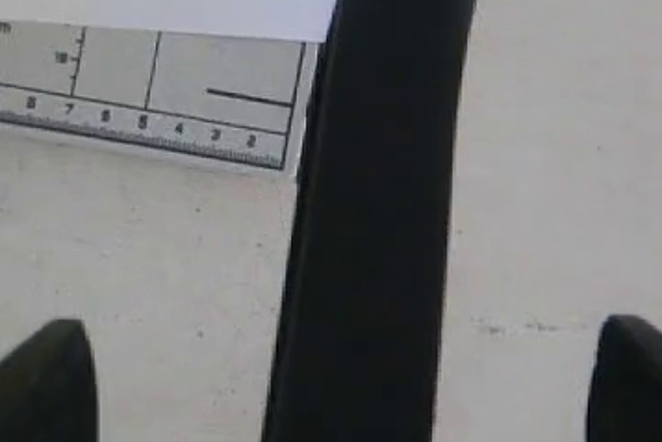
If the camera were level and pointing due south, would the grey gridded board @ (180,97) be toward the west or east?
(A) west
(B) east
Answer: (B)
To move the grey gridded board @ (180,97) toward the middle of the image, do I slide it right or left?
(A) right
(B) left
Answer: (A)
